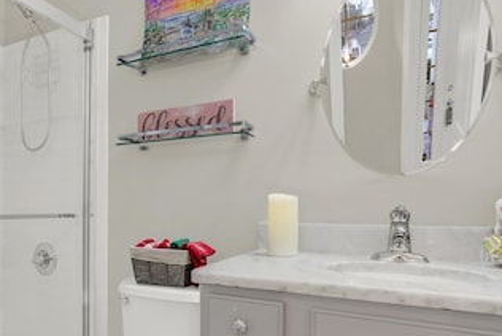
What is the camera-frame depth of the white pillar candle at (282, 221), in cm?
120.9
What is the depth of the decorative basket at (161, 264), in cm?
131.6
